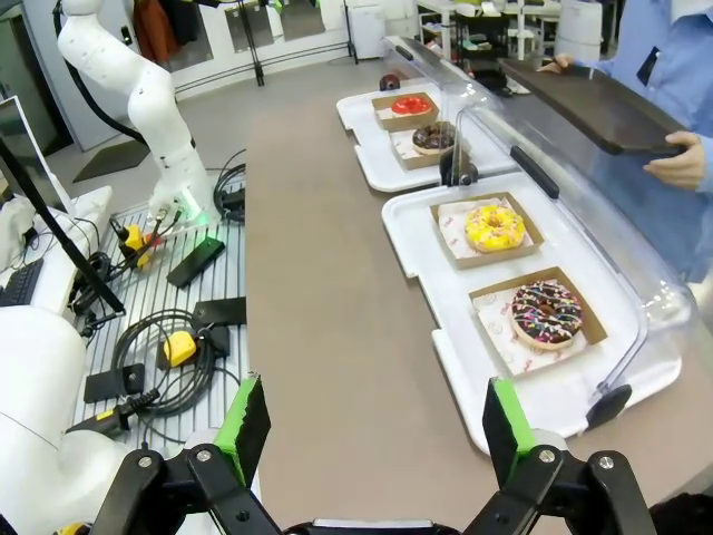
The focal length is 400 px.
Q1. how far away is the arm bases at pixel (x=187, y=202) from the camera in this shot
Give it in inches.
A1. Estimated at 38.0 inches.

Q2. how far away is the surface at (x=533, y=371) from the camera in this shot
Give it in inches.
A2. Estimated at 17.3 inches.

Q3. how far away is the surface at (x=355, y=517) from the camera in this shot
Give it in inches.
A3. Estimated at 14.7 inches.

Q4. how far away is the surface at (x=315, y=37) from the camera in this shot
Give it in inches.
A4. Estimated at 150.2 inches.

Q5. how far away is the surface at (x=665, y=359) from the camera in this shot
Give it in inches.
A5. Estimated at 16.0 inches.

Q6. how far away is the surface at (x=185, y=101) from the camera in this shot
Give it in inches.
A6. Estimated at 148.3 inches.

